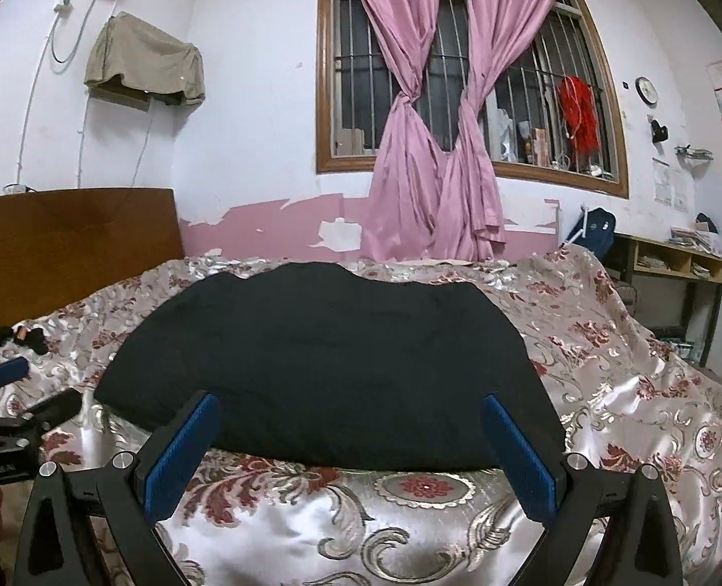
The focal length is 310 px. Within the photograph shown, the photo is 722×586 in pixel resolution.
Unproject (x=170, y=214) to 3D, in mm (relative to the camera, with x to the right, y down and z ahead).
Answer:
(-1085, -466, 1508)

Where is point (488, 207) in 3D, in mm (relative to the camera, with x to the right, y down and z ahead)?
(597, -404, 1334)

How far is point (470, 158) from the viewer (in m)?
1.327

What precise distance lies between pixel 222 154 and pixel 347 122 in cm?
72.2

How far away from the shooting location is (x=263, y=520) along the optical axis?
196mm

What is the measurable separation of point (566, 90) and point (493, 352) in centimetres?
181.8

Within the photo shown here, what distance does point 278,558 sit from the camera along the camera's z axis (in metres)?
0.164

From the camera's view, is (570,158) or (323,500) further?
(570,158)

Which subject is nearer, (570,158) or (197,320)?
(197,320)

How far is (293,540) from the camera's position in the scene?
0.595 feet

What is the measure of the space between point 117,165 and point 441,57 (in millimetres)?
1764

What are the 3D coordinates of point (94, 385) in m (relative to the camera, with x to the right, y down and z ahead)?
(-0.369, 0.125, 0.301)

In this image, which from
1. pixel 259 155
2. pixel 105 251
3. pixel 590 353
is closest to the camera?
pixel 590 353

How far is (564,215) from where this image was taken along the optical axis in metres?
1.348

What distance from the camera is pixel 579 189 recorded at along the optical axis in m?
1.298

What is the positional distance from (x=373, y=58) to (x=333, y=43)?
0.803 ft

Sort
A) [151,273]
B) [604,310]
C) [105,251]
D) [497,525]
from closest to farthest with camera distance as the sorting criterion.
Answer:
1. [497,525]
2. [604,310]
3. [105,251]
4. [151,273]

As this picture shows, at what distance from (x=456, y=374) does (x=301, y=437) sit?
6.04 inches

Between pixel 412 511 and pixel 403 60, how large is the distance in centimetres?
173.3

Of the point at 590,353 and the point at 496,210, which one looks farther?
the point at 496,210

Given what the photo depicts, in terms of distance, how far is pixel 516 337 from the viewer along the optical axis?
32.2 centimetres

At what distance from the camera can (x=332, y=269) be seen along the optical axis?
0.466 m

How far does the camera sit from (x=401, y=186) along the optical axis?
54.54 inches
